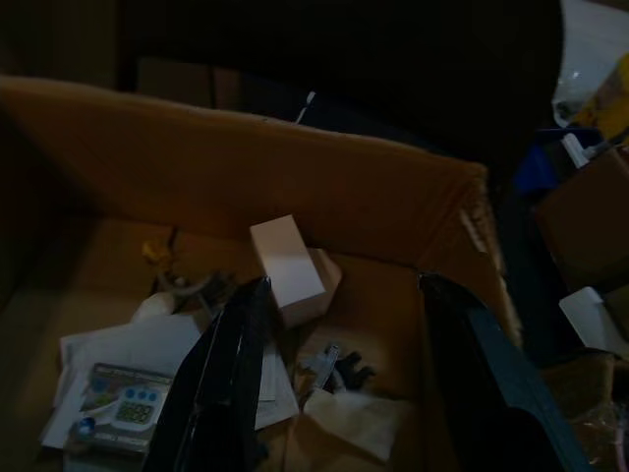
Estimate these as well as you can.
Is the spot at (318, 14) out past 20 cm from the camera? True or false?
True
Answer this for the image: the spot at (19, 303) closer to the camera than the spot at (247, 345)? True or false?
False
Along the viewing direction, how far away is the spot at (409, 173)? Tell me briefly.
32.3 cm.
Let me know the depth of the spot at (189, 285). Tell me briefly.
About 38.2 cm.
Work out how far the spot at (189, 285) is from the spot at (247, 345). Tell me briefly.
32.1 cm
